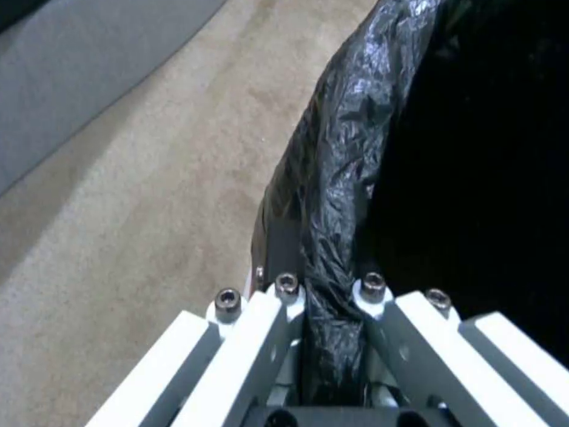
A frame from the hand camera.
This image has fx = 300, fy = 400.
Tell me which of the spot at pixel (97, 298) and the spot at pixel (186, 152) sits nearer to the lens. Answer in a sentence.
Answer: Between the spot at pixel (186, 152) and the spot at pixel (97, 298), the nearer to the camera turns out to be the spot at pixel (97, 298).
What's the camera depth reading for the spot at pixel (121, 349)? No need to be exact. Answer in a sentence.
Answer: The range from the camera to the spot at pixel (121, 349) is 417mm.
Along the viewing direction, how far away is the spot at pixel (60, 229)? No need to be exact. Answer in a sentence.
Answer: Judging by eye, the spot at pixel (60, 229) is 483mm from the camera.
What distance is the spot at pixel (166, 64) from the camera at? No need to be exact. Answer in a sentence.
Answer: From the viewpoint of this photo, the spot at pixel (166, 64) is 691mm away.
